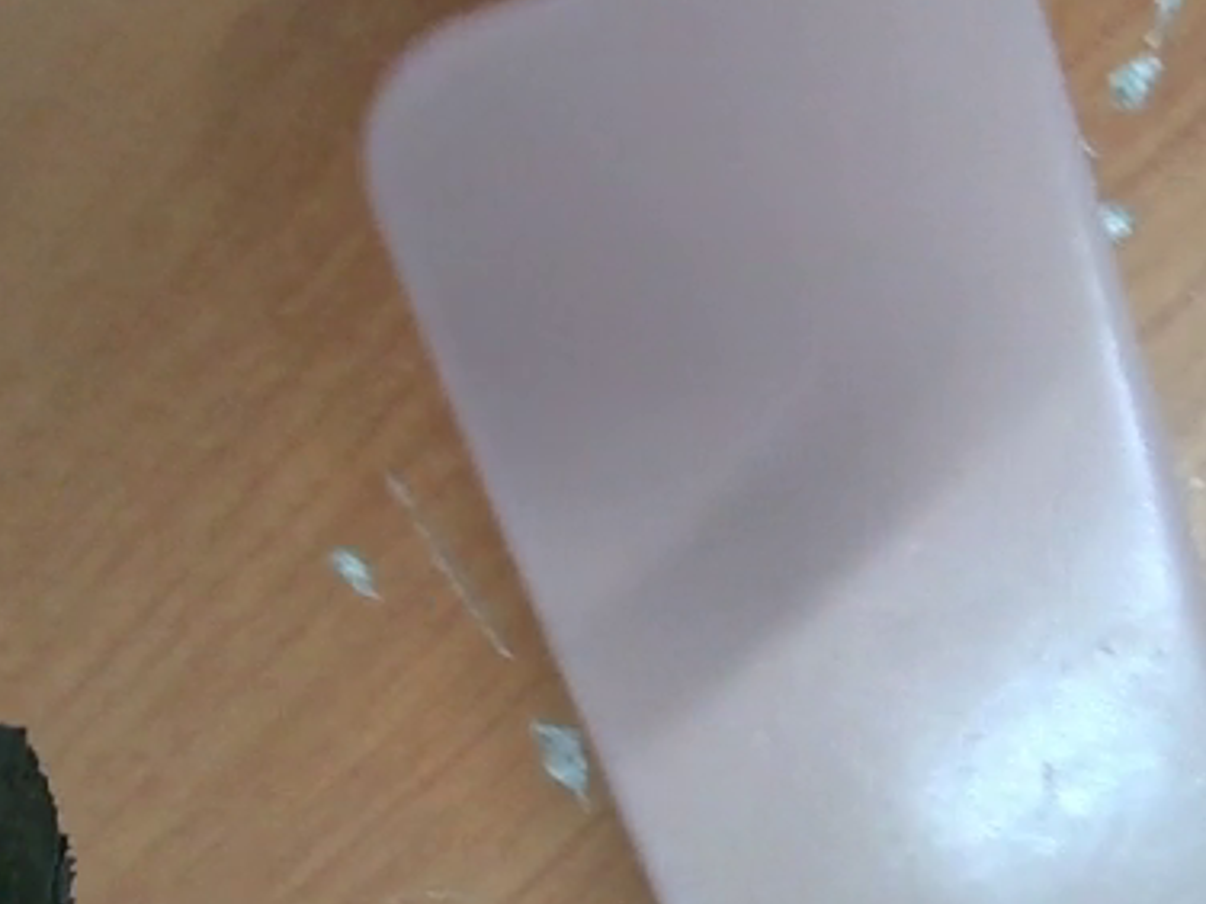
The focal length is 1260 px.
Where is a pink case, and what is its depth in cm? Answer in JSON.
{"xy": [739, 209], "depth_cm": 12.3}
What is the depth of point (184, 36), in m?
0.150
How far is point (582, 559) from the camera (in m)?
0.132
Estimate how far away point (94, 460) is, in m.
0.164
